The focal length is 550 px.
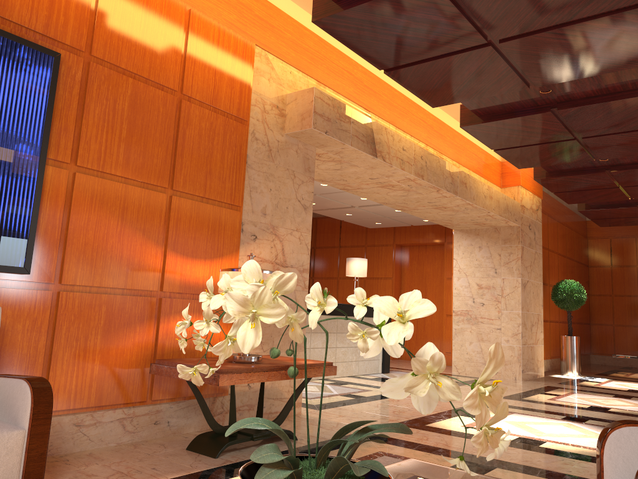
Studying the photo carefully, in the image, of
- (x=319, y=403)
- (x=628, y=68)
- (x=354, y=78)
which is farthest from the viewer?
(x=354, y=78)

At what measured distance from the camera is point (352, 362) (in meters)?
8.98

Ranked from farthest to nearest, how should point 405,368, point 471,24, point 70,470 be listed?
point 405,368
point 471,24
point 70,470

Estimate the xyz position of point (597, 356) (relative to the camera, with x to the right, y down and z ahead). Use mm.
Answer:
(7635, 3812, 15153)

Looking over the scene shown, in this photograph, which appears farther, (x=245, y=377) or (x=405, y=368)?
(x=405, y=368)

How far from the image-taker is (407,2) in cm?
408

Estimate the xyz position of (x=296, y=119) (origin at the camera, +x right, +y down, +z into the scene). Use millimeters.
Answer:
(-225, -970, 5472)

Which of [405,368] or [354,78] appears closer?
[354,78]

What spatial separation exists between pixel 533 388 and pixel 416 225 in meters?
4.28

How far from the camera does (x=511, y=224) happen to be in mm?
9937

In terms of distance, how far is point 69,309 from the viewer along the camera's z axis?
11.9ft

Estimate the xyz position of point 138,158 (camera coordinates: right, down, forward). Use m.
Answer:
(-1.35, -0.44, 4.12)

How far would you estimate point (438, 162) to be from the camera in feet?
24.7

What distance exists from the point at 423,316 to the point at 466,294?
9.92 m

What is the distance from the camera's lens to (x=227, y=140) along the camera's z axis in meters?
4.85

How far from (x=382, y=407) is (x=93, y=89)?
172 inches

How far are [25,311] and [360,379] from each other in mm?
6049

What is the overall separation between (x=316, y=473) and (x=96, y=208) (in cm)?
313

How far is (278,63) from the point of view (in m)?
5.53

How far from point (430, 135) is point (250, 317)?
739cm

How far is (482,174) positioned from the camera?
31.7 ft

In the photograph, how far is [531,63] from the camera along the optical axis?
4.93 m

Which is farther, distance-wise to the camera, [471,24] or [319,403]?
[319,403]
